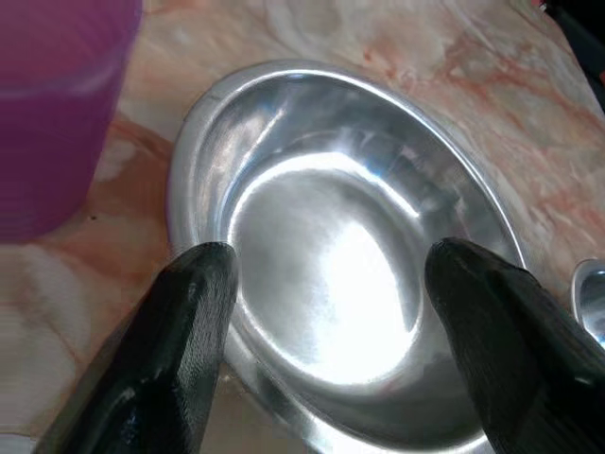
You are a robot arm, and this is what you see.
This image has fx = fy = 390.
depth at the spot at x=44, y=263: 12.7 centimetres.
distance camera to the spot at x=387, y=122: 20.0 centimetres.
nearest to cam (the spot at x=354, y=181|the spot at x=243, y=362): The spot at x=243, y=362.
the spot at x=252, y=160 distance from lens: 17.3 centimetres.
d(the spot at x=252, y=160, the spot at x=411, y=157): 9.0 centimetres.
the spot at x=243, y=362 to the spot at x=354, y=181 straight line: 13.3 centimetres.
